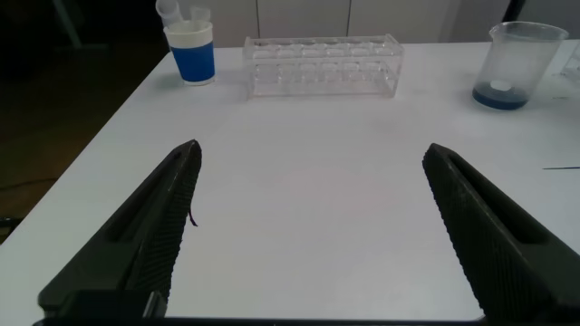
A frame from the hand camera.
sensor-to-point at (131, 254) distance: 69 millimetres.
sensor-to-point at (357, 166) distance: 340 millimetres.
sensor-to-point at (62, 60) distance: 2699 millimetres.
sensor-to-point at (194, 271) distance: 245 millimetres.
sensor-to-point at (121, 52) distance: 2797 millimetres.
sensor-to-point at (188, 55) distance: 473 millimetres.
the point at (48, 69) depth (from camera): 2561 millimetres.
the point at (48, 69) ↔ the point at (131, 254) distance: 3335 millimetres.
